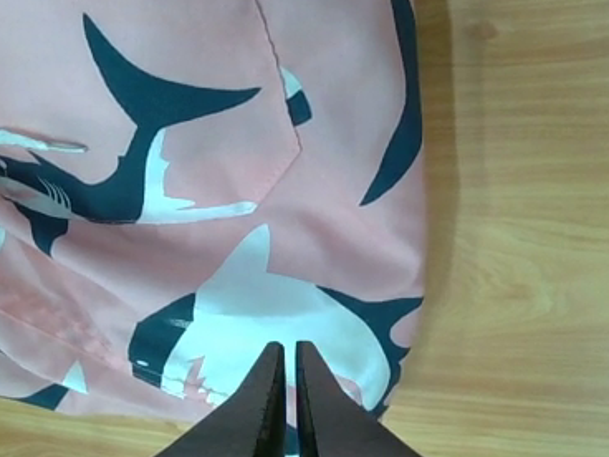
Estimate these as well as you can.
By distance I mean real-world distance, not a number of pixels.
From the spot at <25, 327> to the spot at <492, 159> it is 18.1 cm.
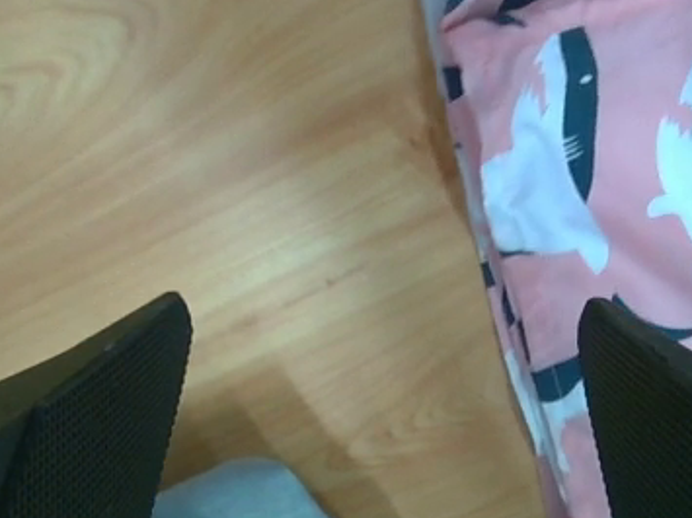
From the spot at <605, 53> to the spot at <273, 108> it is 12.4 cm.
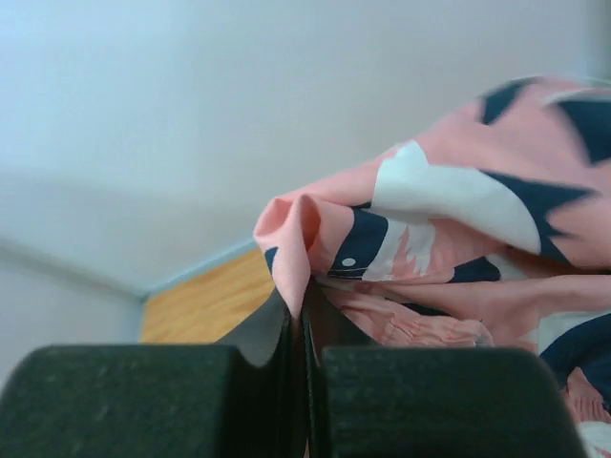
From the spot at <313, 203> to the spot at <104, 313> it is 109.4 cm.
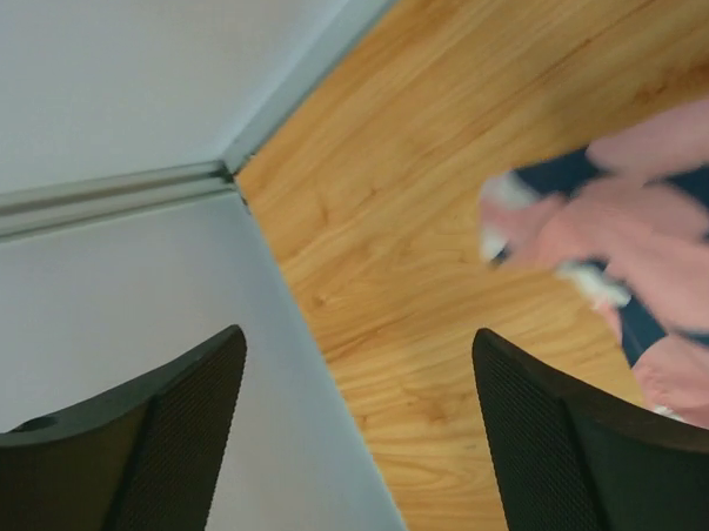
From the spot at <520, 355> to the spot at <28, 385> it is 39.4 cm.
